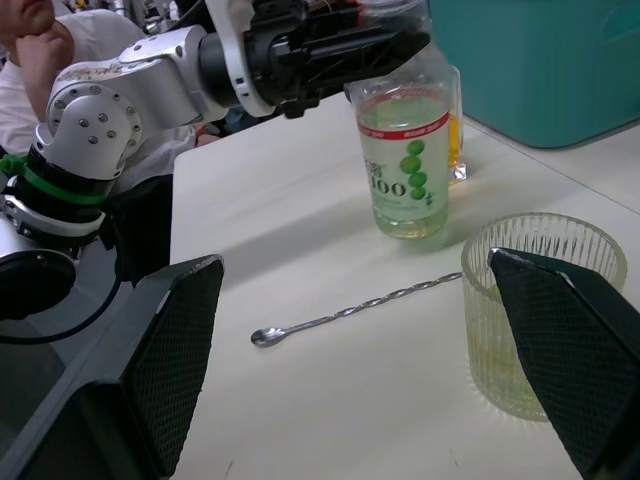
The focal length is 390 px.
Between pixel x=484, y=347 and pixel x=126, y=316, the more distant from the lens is pixel x=484, y=347.
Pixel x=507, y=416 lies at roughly 8.6 inches from the camera.
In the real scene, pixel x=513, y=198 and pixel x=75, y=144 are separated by 13.9 inches, point to point.
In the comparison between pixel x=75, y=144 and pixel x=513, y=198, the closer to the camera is pixel x=75, y=144.
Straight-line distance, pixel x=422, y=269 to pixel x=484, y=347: 4.8 inches.
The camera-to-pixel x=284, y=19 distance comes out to 9.0 inches.
